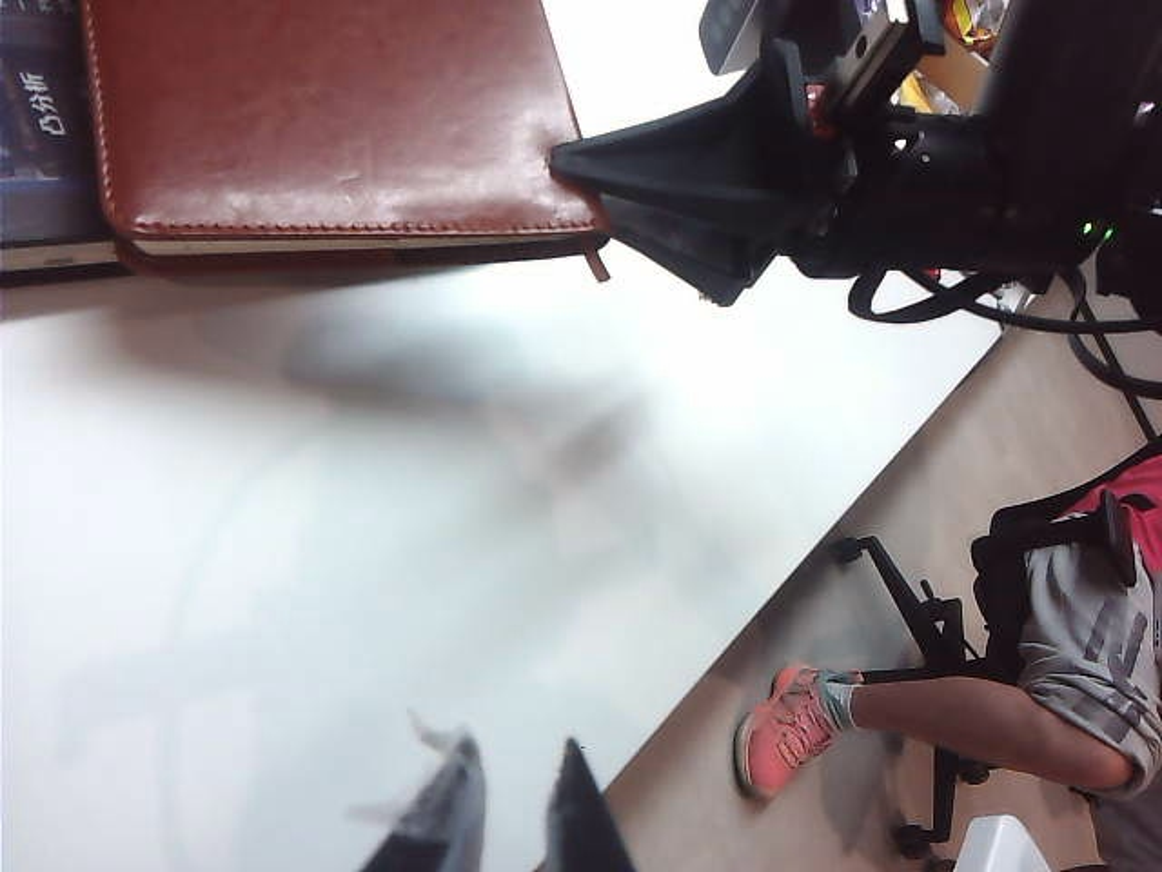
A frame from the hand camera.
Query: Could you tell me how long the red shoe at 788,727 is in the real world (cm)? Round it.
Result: 22 cm.
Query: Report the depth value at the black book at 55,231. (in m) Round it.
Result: Roughly 0.23 m.
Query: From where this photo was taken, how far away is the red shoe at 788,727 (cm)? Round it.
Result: The camera is 145 cm from the red shoe at 788,727.
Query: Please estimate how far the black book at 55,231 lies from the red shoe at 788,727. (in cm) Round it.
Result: That's roughly 143 cm.
